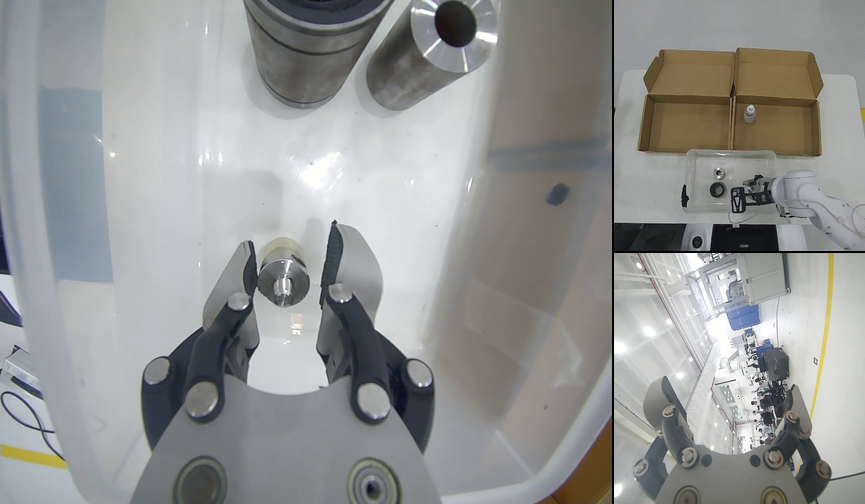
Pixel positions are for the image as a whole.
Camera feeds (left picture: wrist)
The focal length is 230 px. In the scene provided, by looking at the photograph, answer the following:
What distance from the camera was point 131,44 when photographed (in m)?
0.12

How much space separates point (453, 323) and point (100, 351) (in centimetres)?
25.9

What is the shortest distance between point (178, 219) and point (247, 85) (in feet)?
0.29

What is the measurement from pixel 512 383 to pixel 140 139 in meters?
0.24

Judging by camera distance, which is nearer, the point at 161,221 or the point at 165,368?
the point at 165,368

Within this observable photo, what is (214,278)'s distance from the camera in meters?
0.15

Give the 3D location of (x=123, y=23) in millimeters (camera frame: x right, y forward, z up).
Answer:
(-95, 112, 120)

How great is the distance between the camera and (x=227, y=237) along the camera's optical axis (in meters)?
0.15

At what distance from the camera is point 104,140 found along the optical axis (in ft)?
0.42

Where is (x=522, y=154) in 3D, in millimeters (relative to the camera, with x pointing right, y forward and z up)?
(118, 110, 46)

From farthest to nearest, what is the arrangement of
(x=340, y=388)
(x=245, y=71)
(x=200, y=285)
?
(x=200, y=285), (x=245, y=71), (x=340, y=388)

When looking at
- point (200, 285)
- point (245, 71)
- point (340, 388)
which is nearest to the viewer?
point (340, 388)

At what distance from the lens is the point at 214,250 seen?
0.15m

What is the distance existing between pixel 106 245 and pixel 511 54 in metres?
0.27

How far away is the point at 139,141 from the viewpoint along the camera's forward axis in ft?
0.42

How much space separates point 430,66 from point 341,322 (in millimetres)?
103

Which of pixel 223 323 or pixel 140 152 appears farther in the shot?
pixel 140 152

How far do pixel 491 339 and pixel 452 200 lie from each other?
8.7 cm

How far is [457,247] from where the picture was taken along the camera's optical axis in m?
0.15

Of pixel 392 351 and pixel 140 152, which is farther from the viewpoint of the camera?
pixel 140 152

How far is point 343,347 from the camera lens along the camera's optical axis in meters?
0.08

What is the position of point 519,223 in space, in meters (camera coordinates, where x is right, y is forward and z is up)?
(0.116, 0.111, 0.010)

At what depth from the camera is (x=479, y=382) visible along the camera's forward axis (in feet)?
0.41
